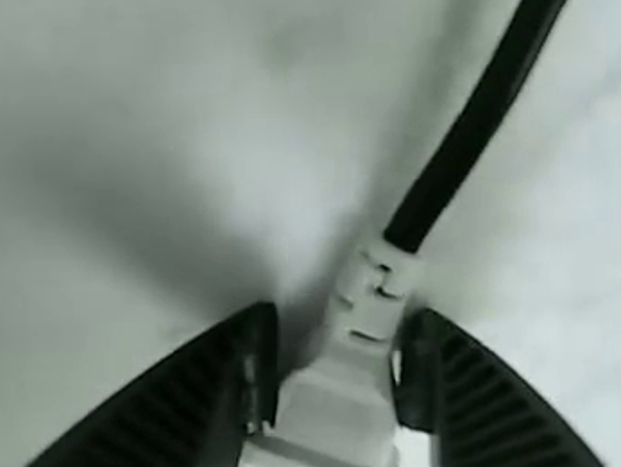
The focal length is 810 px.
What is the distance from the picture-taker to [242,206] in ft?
0.408

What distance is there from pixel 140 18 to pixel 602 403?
0.097m

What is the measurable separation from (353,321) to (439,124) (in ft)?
0.106

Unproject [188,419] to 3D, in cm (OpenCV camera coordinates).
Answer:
(-1.5, 2.4, 10.4)

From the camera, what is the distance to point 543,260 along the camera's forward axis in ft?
0.409

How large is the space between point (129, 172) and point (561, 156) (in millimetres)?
63

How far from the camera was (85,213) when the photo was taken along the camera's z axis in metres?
0.127

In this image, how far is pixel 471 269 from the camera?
0.415 ft

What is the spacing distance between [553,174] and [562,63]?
1.7cm

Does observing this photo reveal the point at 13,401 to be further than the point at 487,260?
Yes

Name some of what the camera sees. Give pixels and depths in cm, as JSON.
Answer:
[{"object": "white two-prong plug", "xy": [333, 414], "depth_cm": 12.5}]

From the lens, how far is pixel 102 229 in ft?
0.420

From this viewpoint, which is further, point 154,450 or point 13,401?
point 13,401

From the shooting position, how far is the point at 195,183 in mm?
123

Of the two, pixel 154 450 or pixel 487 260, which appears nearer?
pixel 154 450

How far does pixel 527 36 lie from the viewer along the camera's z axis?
0.331ft

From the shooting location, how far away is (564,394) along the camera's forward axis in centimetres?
13.8

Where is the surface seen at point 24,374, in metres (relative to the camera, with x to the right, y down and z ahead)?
(-0.051, 0.025, 0.145)
